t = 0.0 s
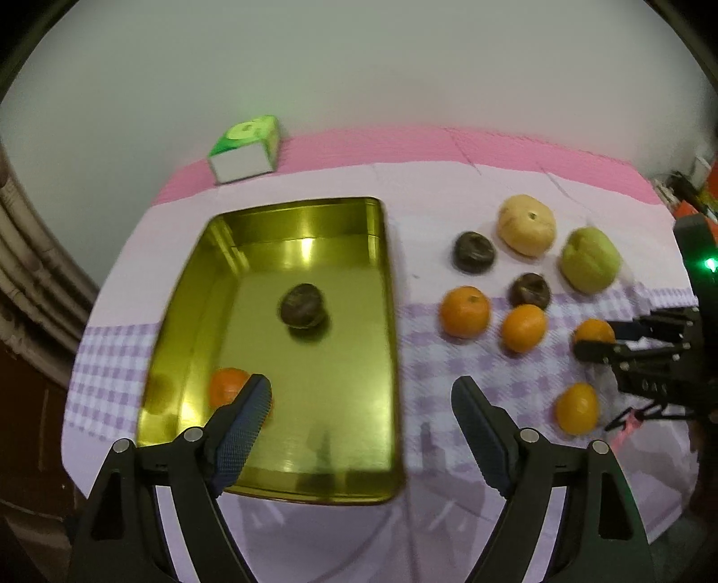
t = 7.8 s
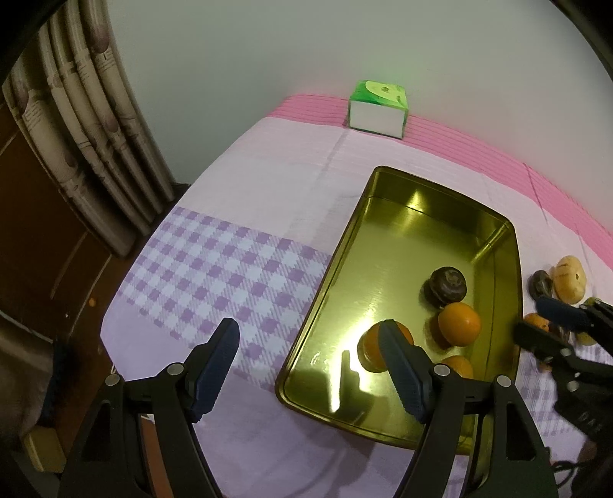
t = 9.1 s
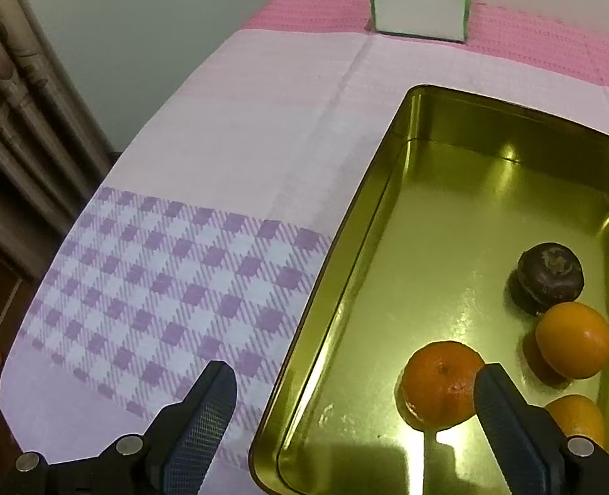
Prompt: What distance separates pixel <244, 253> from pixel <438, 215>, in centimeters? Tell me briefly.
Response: They're about 11.9 centimeters apart.

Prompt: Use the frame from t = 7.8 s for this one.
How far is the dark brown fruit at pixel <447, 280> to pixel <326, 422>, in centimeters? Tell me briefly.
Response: About 15.4 centimeters.

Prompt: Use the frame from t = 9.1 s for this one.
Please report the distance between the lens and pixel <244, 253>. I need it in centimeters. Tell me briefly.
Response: Depth: 23.1 centimeters.

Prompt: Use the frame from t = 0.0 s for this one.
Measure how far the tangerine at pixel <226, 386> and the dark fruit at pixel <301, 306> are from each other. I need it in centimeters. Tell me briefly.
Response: Approximately 8.2 centimeters.

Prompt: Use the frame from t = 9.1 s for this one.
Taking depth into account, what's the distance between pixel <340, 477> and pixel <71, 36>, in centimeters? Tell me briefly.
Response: Roughly 95.7 centimeters in a straight line.

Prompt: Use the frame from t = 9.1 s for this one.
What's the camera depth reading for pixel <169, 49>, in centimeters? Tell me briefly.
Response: Somewhere near 64.0 centimeters.

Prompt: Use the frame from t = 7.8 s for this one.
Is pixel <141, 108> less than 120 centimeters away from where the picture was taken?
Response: Yes.

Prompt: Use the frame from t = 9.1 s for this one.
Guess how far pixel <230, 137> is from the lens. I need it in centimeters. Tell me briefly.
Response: Pixel <230, 137> sits about 29.2 centimeters away.

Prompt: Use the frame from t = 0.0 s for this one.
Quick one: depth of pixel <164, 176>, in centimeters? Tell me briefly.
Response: It's about 45.7 centimeters away.

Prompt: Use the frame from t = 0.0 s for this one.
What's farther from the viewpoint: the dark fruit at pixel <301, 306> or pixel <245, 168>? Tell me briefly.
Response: Pixel <245, 168> is farther.

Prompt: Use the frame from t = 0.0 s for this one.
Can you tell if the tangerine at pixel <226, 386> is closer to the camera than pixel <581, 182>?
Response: Yes.

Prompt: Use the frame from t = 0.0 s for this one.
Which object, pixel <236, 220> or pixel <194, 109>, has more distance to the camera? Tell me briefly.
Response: That's pixel <194, 109>.

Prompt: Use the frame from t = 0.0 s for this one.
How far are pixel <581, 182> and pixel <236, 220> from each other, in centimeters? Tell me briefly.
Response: Approximately 55.8 centimeters.

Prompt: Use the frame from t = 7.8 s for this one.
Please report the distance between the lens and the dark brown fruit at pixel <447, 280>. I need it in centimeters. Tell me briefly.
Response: 18.4 centimeters, roughly.

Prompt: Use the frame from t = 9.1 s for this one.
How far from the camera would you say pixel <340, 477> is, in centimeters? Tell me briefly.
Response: Depth: 15.6 centimeters.

